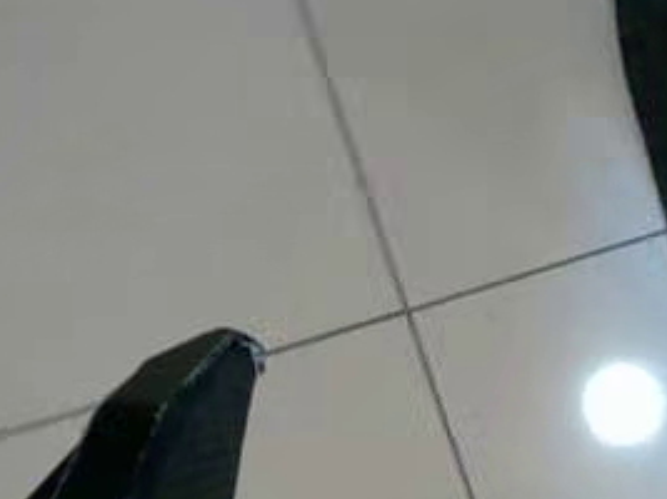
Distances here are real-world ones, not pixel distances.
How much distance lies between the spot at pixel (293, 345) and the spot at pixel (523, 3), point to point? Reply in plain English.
Looks like 263mm.

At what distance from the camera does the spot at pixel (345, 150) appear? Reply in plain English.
Looks like 647mm.

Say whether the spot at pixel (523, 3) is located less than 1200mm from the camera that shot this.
Yes.

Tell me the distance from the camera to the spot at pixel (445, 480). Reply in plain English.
About 650mm.

